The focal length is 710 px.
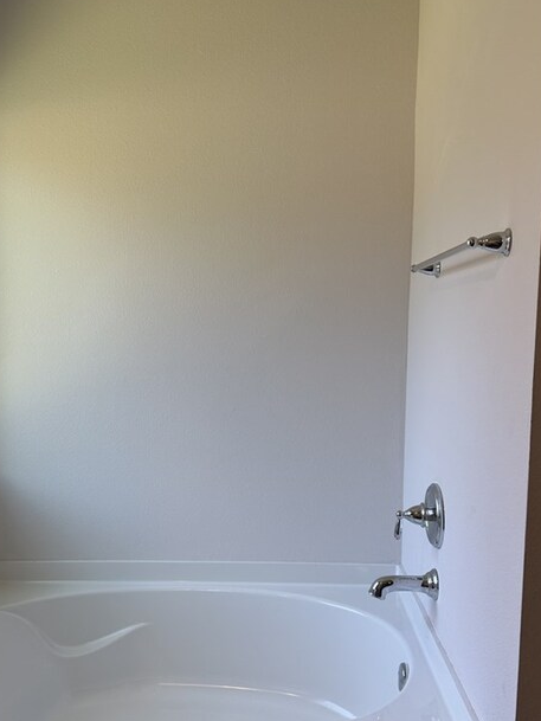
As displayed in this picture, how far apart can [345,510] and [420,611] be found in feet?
1.47

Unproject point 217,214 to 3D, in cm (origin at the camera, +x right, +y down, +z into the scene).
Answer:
(-17, -47, 232)

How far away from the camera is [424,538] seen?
1.99 meters

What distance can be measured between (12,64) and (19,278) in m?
0.66

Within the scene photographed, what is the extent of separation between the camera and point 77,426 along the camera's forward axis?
2.35 m

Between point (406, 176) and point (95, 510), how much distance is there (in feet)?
4.92

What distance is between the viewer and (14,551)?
2.38 metres

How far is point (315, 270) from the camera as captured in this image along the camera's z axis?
2.33m

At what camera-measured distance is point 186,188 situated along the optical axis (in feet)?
7.59

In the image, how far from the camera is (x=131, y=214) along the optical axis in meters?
2.31

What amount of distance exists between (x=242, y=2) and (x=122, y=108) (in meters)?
0.49

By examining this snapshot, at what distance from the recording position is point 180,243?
2.32 metres

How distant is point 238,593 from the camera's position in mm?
2313

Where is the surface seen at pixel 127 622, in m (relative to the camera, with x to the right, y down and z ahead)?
(-0.48, 0.88, 2.30)

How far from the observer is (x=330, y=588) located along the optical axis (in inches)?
91.9

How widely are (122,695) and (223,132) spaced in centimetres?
184

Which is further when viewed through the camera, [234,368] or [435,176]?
[234,368]

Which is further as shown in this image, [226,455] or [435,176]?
[226,455]

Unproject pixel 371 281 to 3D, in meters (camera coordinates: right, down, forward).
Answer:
(0.33, -0.25, 2.34)

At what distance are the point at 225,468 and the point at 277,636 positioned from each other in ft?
1.91
